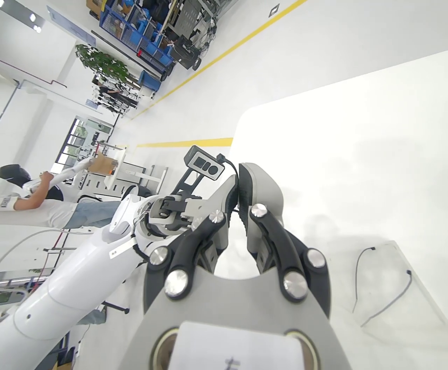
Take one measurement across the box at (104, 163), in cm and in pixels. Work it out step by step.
Real span ≈ 26.6 cm
Edge pixels: (98, 174), (108, 157)
Apparent span = sqrt((108 - 98)^2 + (174 - 157)^2) = 20 px
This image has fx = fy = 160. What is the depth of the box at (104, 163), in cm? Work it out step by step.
Depth = focal length * real span / apparent span = 160 * 26.6 / 20 = 212.8 cm
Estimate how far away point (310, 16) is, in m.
1.476
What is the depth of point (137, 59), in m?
4.205
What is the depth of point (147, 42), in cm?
387.3
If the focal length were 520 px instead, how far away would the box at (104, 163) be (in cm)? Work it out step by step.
Depth = focal length * real span / apparent span = 520 * 26.6 / 20 = 691.6 cm
